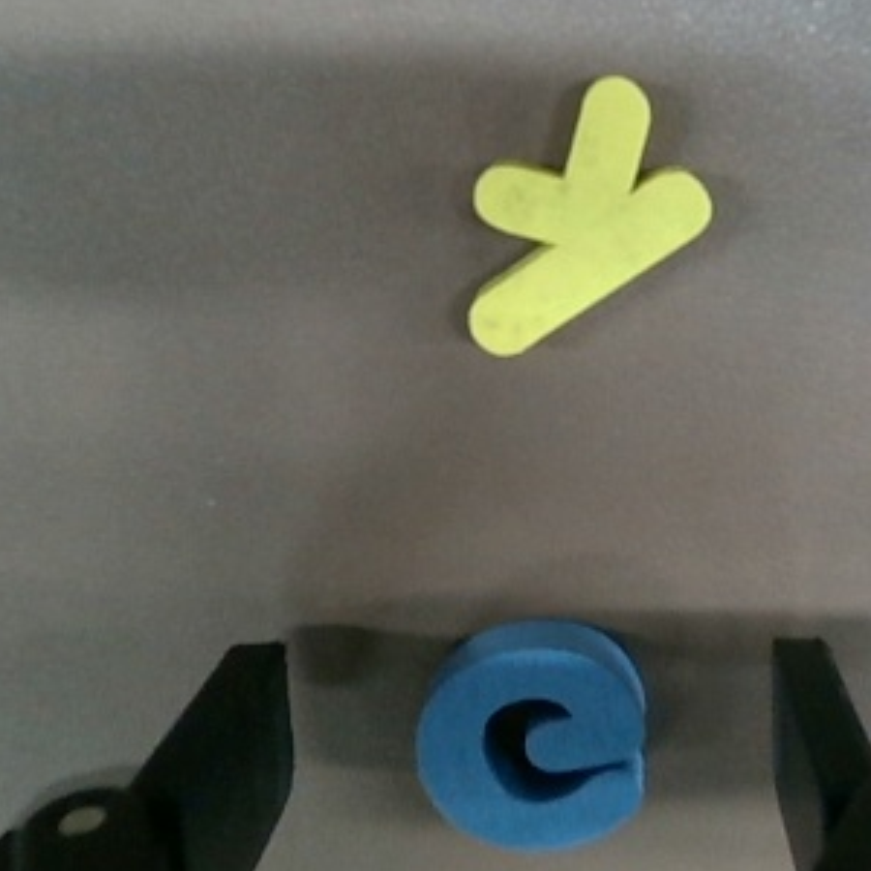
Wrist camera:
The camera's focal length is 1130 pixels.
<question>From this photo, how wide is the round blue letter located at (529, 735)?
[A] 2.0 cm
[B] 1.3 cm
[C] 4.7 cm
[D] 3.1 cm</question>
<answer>[D] 3.1 cm</answer>
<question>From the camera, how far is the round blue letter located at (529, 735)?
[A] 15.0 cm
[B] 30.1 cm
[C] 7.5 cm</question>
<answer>[A] 15.0 cm</answer>
